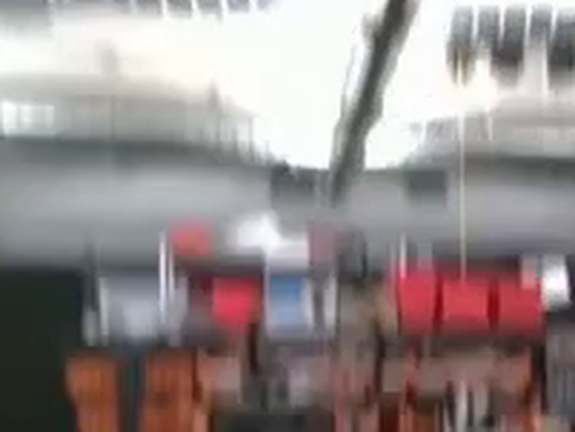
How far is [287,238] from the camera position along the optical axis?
16.832 feet

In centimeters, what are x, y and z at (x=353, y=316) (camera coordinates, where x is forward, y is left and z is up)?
(237.6, -17.0, -25.4)

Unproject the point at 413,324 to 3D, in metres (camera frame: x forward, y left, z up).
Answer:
(2.354, -0.320, -0.275)

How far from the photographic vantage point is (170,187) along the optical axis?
5.239 metres

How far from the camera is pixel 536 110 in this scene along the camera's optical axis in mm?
5102

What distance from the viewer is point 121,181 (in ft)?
17.386

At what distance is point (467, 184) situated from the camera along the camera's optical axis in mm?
5103

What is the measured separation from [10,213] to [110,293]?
2613 millimetres

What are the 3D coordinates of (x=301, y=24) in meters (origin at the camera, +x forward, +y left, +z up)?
(4.399, -0.095, 0.848)

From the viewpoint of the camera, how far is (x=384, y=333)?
2.357m

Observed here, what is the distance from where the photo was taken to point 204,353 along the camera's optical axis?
2.399 meters

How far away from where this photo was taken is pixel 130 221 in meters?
5.255

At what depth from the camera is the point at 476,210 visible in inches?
199.57
